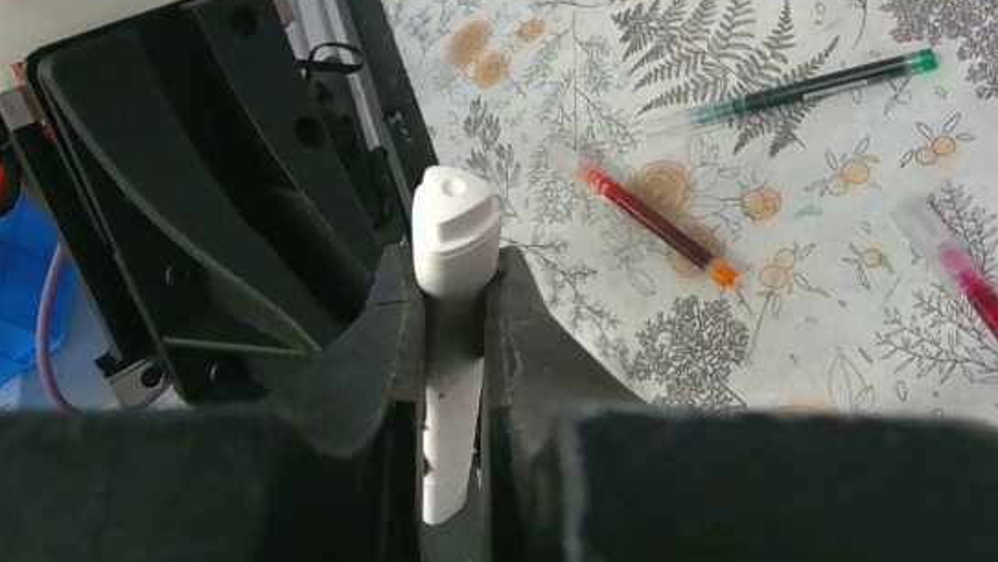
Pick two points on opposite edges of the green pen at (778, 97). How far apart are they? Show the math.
True size ~ 14.3 cm
Opposite edges: (648, 130), (935, 59)
Apparent size = sqrt((935 - 648)**2 + (130 - 59)**2) = 296 px
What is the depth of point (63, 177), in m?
0.194
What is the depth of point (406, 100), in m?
0.599
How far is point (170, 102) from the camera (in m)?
0.196
